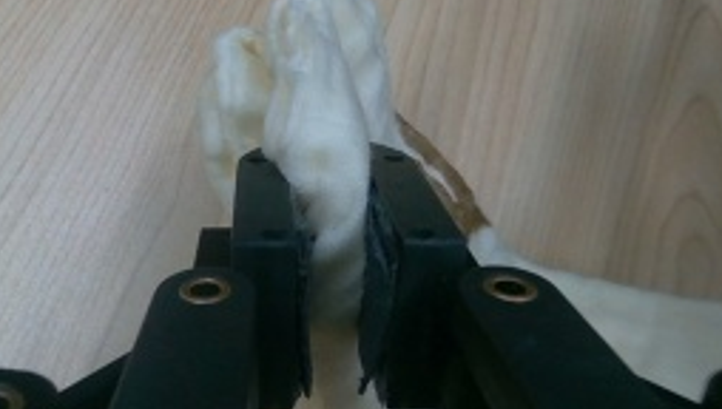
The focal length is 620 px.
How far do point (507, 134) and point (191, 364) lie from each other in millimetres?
147

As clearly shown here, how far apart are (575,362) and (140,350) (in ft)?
0.147

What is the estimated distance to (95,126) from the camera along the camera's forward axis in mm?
167

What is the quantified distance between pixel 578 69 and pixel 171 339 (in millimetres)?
176

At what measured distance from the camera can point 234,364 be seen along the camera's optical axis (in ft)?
0.205

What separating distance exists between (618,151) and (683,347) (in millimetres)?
60

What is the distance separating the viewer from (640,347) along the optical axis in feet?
0.528

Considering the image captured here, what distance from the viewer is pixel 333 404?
114mm

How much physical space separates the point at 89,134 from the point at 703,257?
175mm

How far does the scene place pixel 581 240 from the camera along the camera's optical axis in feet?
0.589

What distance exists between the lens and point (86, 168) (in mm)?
161

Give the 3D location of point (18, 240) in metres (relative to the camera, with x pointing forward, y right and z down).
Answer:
(0.150, -0.089, 0.009)

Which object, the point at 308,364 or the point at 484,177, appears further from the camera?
the point at 484,177

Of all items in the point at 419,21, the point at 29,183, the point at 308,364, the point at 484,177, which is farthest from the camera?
the point at 419,21

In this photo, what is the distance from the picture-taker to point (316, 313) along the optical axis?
10.2cm

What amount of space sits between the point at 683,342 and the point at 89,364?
14.6 cm

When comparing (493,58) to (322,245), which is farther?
(493,58)

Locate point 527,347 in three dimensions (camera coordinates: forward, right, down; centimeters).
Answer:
(6.8, 1.7, 1.5)

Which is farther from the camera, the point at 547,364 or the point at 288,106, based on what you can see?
the point at 288,106

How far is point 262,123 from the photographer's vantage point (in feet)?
0.402

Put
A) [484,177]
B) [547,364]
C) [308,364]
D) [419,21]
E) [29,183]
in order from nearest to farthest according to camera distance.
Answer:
[547,364] < [308,364] < [29,183] < [484,177] < [419,21]

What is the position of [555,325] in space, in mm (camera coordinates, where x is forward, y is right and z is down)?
(72, 21, 13)

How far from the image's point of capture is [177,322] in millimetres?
68
